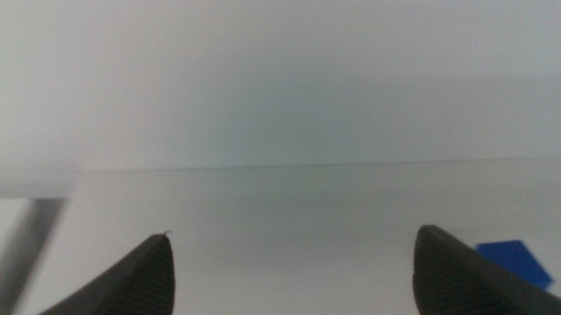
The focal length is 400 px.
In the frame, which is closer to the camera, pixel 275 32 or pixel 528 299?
pixel 528 299

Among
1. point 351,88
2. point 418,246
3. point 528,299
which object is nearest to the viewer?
point 528,299

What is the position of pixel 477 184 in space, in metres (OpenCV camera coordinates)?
(0.330, 0.042, 0.683)

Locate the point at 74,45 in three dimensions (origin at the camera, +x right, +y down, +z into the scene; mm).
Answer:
(-284, -155, 538)

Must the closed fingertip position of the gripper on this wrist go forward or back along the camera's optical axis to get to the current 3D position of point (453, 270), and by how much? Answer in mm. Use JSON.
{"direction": "back", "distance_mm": 25}

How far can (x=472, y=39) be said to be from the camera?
0.609m

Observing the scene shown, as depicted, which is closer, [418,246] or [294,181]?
[418,246]

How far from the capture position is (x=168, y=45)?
554 mm

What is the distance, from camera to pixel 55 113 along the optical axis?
0.595 m

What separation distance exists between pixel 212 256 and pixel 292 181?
19.5 cm

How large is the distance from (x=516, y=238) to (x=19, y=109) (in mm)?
756

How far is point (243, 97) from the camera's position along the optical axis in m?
0.616

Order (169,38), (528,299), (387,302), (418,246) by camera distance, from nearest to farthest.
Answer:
(528,299) → (418,246) → (387,302) → (169,38)

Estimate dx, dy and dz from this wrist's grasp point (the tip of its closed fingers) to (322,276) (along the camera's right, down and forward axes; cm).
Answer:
(4.5, 12.5, 40.5)

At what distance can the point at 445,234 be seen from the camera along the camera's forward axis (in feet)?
0.359

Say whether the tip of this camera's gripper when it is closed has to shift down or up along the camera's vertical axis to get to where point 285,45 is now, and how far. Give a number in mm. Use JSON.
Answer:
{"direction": "up", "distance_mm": 194}

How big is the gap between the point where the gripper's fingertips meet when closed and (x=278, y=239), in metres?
0.461

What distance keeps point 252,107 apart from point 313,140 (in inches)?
4.90

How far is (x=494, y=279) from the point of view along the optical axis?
0.277ft

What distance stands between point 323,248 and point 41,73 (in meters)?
0.465

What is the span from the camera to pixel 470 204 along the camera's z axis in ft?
2.109

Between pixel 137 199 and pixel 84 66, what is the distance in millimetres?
209

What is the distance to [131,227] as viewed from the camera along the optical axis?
0.577 meters

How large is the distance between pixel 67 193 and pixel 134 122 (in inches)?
7.70

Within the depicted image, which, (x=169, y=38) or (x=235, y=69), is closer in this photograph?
(x=169, y=38)

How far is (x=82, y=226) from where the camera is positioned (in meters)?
0.576

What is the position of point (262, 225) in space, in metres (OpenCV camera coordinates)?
(-0.033, 0.098, 0.590)
